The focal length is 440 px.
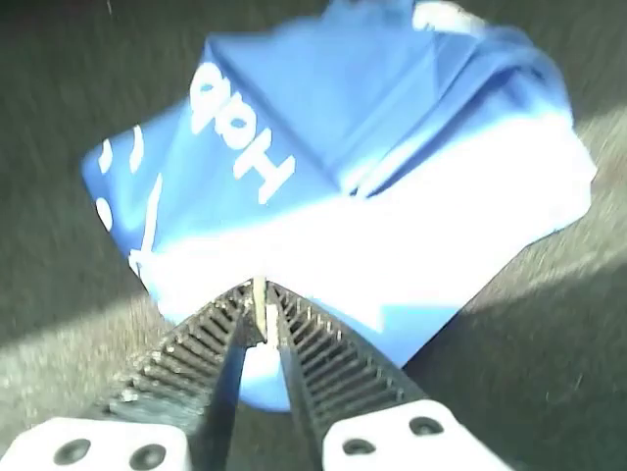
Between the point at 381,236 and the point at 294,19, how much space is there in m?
0.10

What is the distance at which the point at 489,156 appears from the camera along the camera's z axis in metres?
0.18

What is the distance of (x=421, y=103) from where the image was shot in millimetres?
182

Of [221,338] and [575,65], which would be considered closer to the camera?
[221,338]

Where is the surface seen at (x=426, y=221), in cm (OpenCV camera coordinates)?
(5.1, -0.3, 18.4)

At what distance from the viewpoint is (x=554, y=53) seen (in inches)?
7.35

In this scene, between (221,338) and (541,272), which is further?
(541,272)

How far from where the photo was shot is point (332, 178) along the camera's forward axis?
0.605 feet

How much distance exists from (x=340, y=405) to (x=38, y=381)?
0.18 meters

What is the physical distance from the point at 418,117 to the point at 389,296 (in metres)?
0.07

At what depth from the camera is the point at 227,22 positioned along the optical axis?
0.622 feet

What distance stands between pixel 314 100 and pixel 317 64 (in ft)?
0.05

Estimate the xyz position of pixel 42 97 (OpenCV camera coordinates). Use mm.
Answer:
(-112, -56, 193)

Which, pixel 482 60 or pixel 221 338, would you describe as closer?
pixel 221 338

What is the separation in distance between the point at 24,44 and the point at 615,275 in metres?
0.28

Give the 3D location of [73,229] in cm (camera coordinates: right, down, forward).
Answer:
(-10.1, 0.0, 19.7)

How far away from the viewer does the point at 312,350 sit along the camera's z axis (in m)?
0.10

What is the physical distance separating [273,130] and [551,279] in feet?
0.45

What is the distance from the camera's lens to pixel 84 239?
197 mm

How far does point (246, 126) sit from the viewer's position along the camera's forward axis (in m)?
0.18

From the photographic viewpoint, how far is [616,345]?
0.656ft
